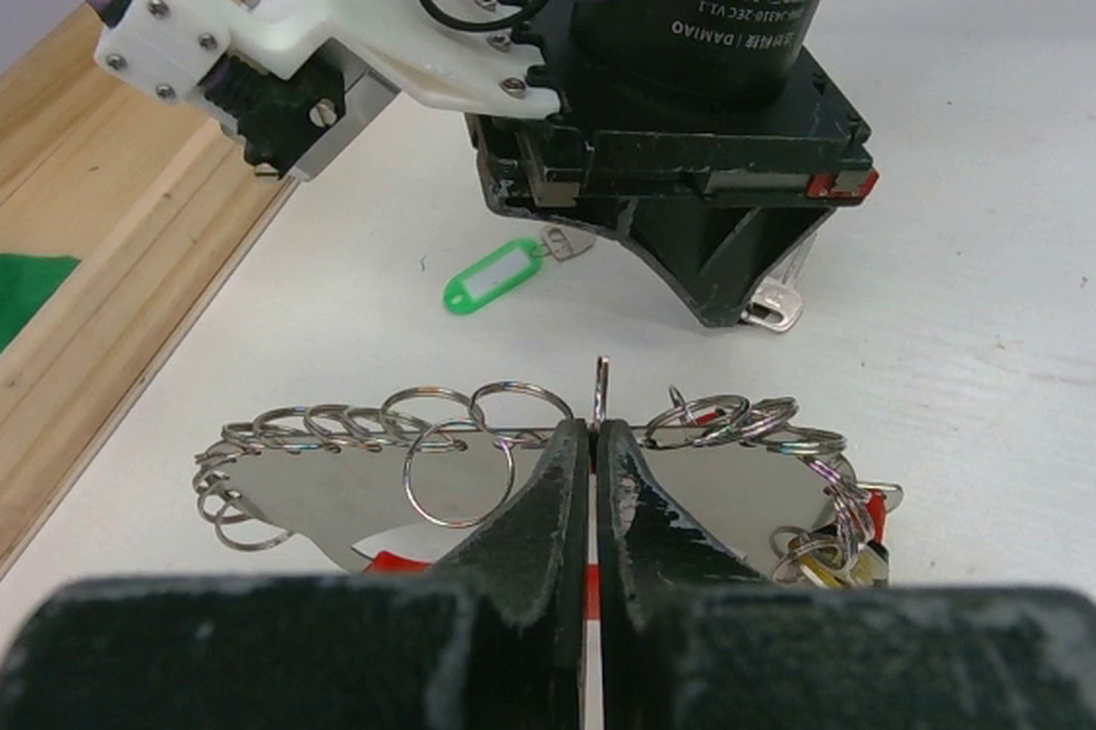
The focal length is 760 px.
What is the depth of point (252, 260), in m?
0.382
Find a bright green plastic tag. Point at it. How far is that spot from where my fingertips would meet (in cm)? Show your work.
Where the fingertips would meet: pixel (594, 435), depth ~ 14.9 cm
Bright green plastic tag: pixel (514, 262), depth ~ 33.0 cm
Forward = object depth - fingertip depth = 33.0 - 14.9 = 18.1 cm
Right of the fingertips ~ -3.8 cm
Down from the fingertips ~ -5.2 cm
Total distance = sqrt(forward**2 + right**2 + down**2) = sqrt(18.1**2 + (-3.8)**2 + (-5.2)**2) = 19.2 cm
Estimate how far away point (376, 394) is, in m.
0.311
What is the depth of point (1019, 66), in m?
0.325
